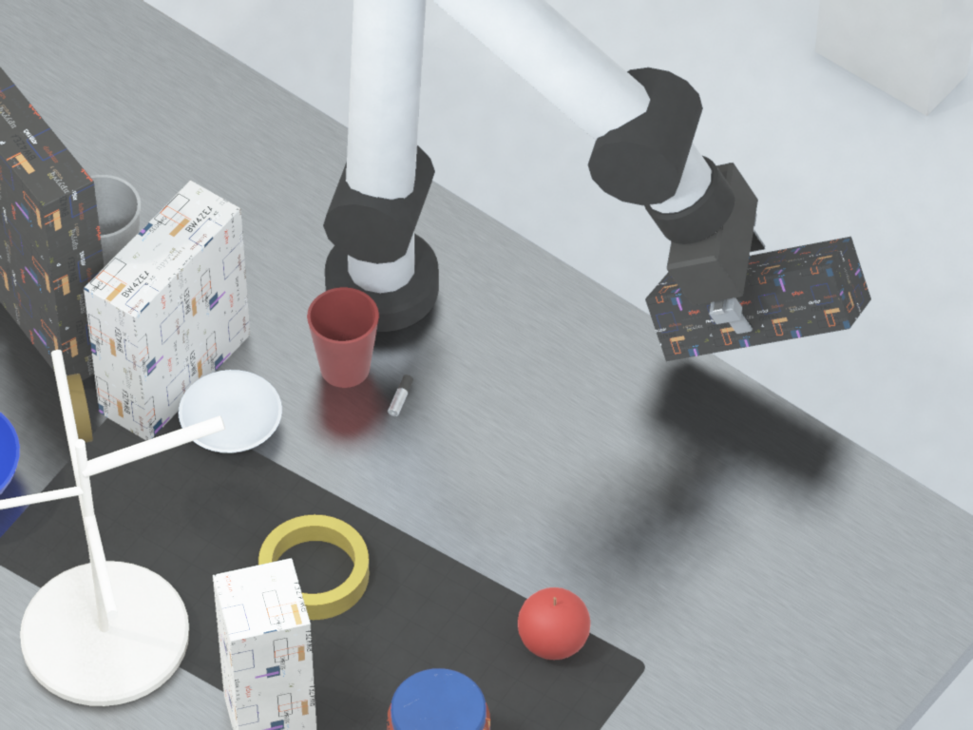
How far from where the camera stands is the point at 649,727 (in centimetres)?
353.4

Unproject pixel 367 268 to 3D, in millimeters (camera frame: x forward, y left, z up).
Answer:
(3766, 113, 91)

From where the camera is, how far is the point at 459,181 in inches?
186.95

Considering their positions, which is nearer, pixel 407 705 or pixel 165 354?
pixel 407 705

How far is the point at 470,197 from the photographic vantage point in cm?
473.3

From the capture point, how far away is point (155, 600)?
359.9 centimetres

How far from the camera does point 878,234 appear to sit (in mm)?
4699

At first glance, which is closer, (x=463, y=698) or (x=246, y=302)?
(x=463, y=698)

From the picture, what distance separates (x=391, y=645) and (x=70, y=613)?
11.49 inches

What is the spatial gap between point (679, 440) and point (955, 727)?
71.5 centimetres

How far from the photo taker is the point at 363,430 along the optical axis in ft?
12.252

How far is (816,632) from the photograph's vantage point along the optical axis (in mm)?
3596

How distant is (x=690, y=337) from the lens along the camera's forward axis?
12.149 ft

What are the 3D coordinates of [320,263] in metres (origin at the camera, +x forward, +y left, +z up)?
(3.857, 0.161, 0.098)

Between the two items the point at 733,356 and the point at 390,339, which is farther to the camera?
the point at 733,356

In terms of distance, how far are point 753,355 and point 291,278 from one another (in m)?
0.896

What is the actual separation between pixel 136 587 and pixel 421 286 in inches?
16.59
